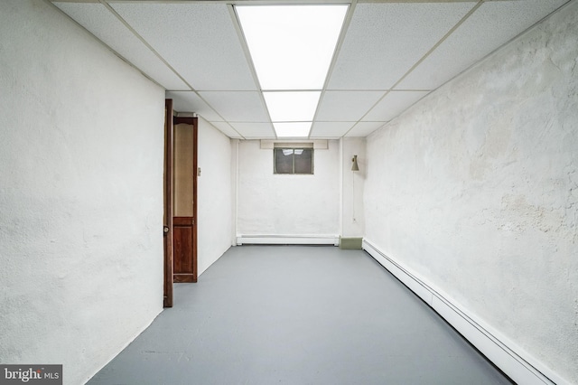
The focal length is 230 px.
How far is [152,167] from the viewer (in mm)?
2438

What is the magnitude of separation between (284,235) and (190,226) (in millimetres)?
2727

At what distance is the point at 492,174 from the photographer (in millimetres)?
1920

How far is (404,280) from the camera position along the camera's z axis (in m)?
3.46

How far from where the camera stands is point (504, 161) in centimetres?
181

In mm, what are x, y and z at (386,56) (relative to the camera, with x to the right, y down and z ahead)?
(802, -1112, 1894)

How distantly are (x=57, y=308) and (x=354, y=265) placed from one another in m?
3.98

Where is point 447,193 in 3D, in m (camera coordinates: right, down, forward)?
(1.72, 0.01, 2.51)

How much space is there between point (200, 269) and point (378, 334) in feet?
9.41

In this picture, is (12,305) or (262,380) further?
(262,380)

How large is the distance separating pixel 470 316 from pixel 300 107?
2981 millimetres

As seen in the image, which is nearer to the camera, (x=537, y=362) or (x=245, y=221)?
(x=537, y=362)

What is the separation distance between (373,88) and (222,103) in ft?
6.14

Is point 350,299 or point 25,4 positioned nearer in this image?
point 25,4

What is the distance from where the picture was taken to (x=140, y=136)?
88.7 inches

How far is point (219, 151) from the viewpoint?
479cm

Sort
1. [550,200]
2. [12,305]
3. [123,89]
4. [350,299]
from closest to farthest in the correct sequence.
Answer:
1. [12,305]
2. [550,200]
3. [123,89]
4. [350,299]

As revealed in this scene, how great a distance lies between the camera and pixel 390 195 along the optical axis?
13.4 ft

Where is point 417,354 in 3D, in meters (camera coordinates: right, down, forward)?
(1.11, 1.40, 1.99)

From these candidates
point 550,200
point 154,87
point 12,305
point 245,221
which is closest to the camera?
point 12,305

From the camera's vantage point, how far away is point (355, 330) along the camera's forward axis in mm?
2340

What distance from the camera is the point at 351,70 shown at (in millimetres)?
2125

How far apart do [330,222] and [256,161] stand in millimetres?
2371
